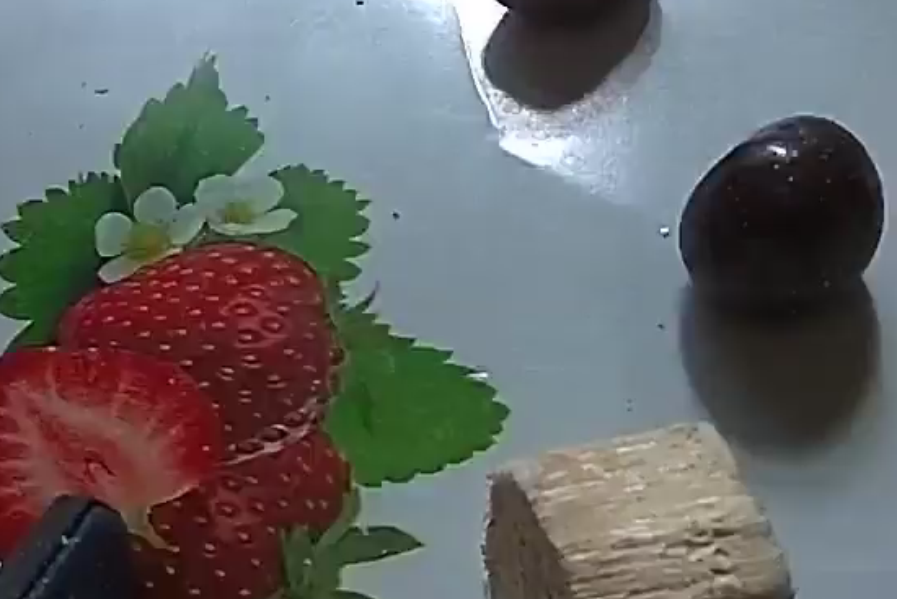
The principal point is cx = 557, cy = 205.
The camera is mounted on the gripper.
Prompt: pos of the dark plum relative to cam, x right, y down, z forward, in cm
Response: (2.6, 0.0, 11.7)

